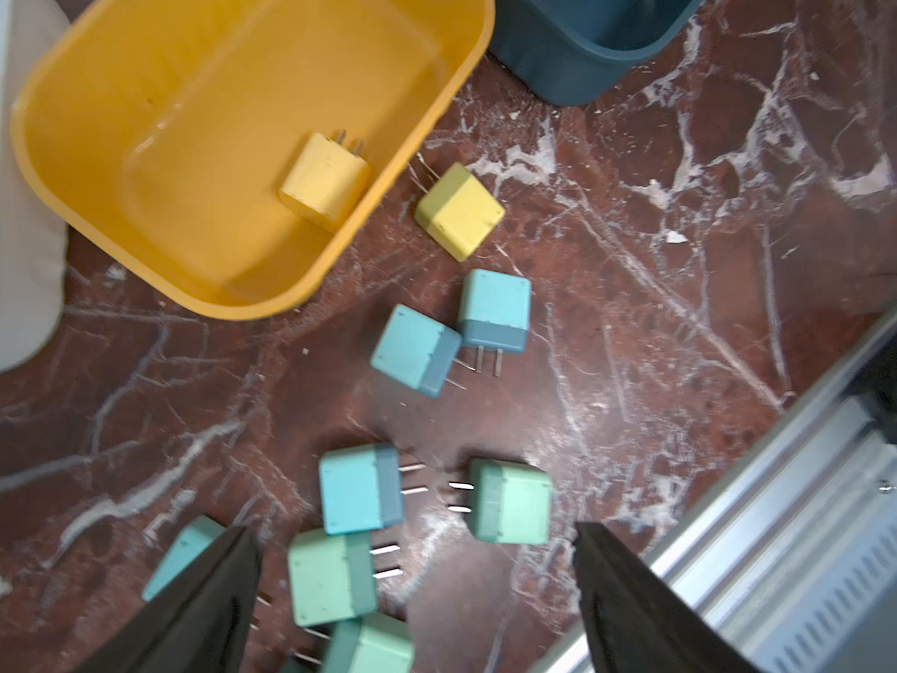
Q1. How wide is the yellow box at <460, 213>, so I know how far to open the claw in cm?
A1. 4.5cm

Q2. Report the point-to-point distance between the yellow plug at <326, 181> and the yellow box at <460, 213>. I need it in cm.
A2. 8.5cm

